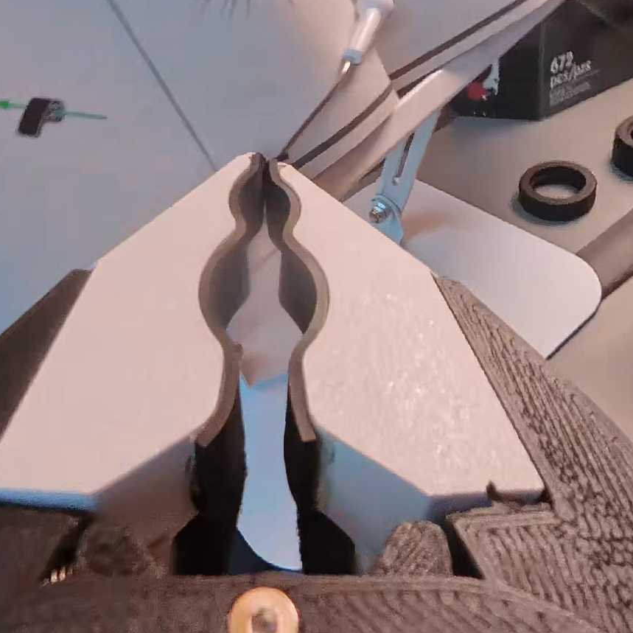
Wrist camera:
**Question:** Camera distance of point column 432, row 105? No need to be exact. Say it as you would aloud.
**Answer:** Nineteen centimetres.

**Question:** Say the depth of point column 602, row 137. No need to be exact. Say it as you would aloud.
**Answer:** Forty centimetres.

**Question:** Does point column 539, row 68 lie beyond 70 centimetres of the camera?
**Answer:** Nope.

